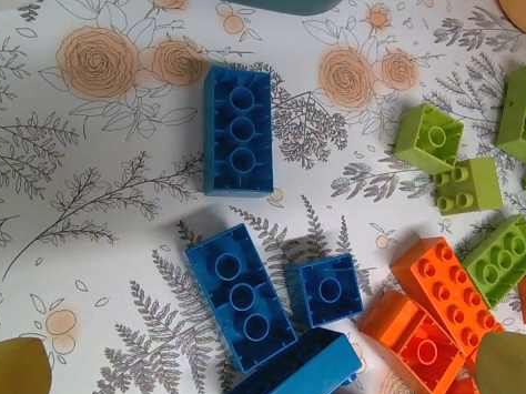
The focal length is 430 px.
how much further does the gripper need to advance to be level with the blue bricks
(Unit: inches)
5.8 inches

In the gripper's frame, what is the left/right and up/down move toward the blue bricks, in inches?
0.4 inches left / 0.2 inches up

